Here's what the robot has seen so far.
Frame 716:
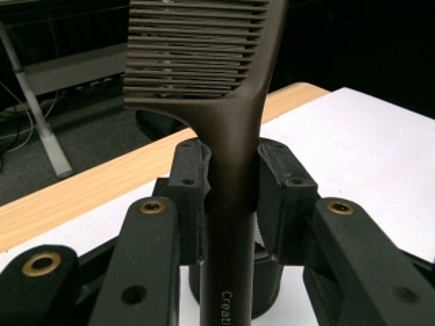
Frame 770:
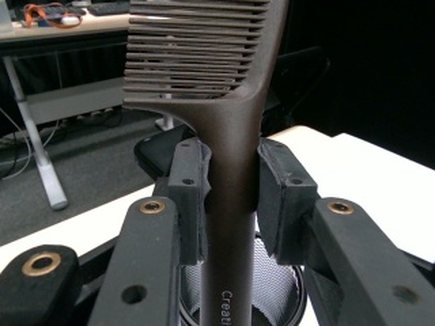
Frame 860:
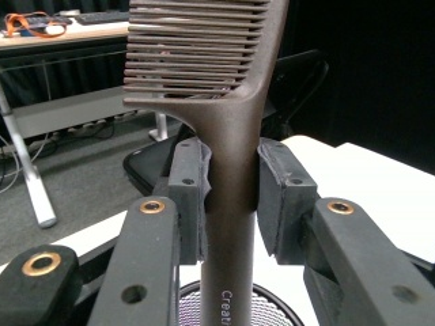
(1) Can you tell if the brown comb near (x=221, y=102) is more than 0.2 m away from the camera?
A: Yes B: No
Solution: B
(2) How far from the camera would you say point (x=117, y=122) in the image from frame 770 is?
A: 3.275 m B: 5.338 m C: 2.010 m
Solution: C
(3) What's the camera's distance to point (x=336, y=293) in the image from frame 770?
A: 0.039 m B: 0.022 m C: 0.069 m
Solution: C
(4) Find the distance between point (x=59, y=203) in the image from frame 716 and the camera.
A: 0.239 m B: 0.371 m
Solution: B
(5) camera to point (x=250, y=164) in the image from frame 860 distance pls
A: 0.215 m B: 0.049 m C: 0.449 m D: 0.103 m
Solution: D
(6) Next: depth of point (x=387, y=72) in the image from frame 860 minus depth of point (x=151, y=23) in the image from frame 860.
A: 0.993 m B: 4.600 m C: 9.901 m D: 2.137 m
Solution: A
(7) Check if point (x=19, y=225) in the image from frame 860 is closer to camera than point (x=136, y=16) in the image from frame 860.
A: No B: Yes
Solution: A
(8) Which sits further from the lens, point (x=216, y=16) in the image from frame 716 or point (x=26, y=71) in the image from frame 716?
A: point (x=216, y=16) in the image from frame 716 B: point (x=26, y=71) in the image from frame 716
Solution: B
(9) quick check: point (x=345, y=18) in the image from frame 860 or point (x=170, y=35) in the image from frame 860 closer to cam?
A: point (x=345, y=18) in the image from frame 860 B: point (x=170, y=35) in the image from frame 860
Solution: B
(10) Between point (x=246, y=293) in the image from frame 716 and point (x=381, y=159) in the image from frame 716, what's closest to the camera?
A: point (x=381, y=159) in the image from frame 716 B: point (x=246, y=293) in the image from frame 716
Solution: B
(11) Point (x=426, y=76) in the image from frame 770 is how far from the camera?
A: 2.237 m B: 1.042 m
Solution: B
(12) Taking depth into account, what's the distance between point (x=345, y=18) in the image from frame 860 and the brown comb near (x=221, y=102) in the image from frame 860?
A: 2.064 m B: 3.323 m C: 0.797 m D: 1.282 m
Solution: D
